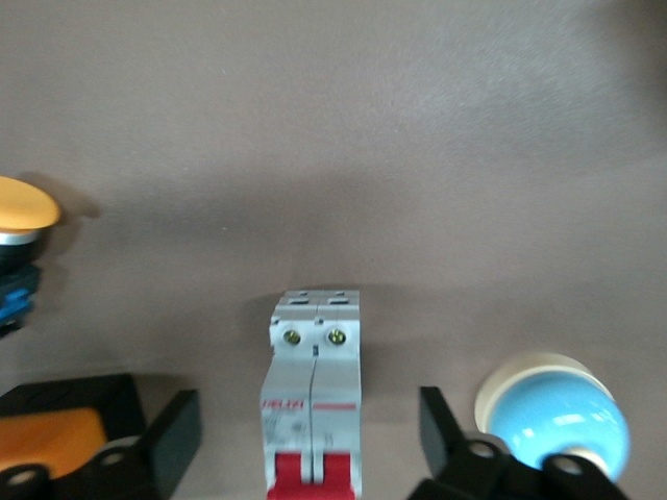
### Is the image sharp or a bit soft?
It's a bit soft, with fine details like the small printed text blurred.

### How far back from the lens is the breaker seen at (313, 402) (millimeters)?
Its depth is about 141mm.

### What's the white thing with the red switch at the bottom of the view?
It's a two-pole circuit breaker.

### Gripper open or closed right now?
It's open, with a wide gap between the two black fingers.

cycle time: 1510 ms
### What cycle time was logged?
The logged cycle time is 1510 ms.

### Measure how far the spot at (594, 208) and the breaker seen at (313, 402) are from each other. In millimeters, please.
roughly 151mm

